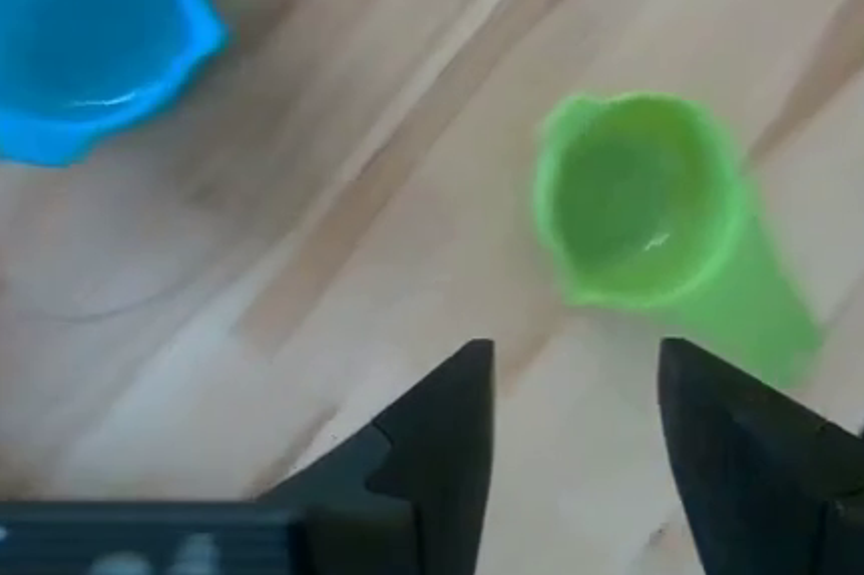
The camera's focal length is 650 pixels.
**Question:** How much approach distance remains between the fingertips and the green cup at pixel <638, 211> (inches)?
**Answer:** 4.7

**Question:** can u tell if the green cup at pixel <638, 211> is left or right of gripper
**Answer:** right

